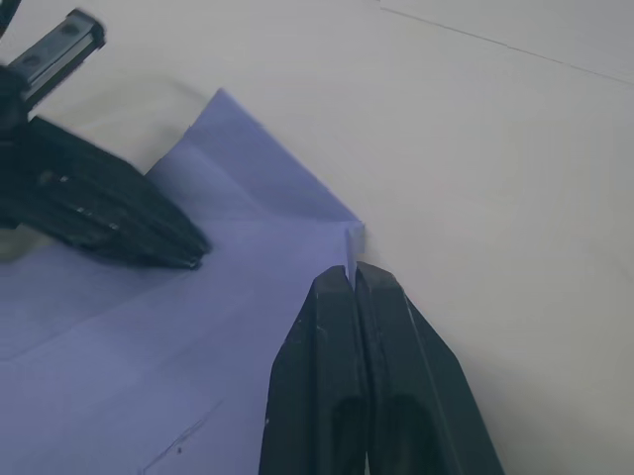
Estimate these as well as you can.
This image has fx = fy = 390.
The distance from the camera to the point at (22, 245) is 14.2 cm.
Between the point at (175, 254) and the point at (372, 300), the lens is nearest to the point at (372, 300).
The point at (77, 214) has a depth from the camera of 12.4 cm.
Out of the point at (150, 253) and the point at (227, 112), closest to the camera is the point at (150, 253).
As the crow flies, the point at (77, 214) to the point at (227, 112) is 6.4 cm.
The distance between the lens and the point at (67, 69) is 15.0 cm.
